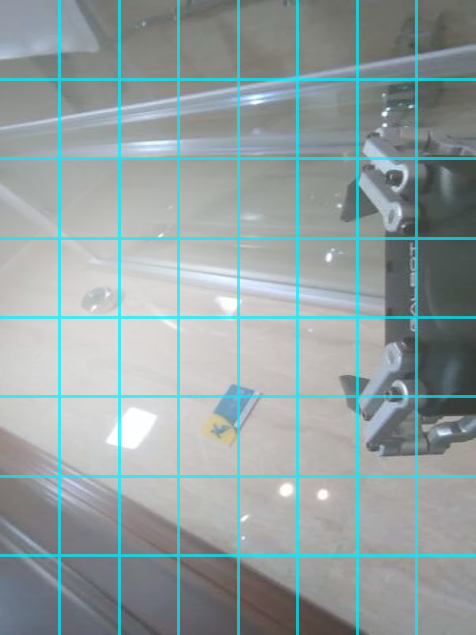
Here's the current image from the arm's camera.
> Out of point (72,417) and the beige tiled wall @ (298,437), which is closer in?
the beige tiled wall @ (298,437)
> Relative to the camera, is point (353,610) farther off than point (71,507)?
nope
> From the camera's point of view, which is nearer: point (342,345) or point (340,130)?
point (340,130)
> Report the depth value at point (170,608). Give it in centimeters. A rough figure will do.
around 62 cm
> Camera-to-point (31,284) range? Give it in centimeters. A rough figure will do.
around 115 cm
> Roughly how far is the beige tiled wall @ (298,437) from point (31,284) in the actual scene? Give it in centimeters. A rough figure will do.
around 90 cm
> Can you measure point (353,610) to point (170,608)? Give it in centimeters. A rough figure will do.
around 30 cm
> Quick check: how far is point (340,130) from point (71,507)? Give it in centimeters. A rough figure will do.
around 79 cm
